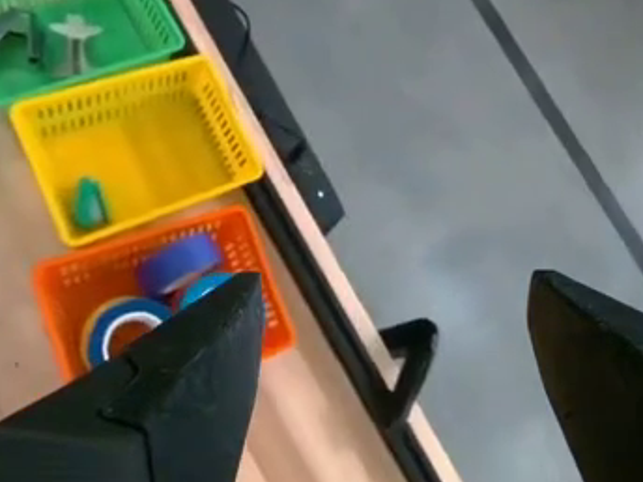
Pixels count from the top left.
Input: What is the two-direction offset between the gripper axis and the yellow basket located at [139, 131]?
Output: 187 mm left and 75 mm down
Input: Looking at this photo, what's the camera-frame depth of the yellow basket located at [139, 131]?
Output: 506 mm
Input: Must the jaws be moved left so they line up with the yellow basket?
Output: yep
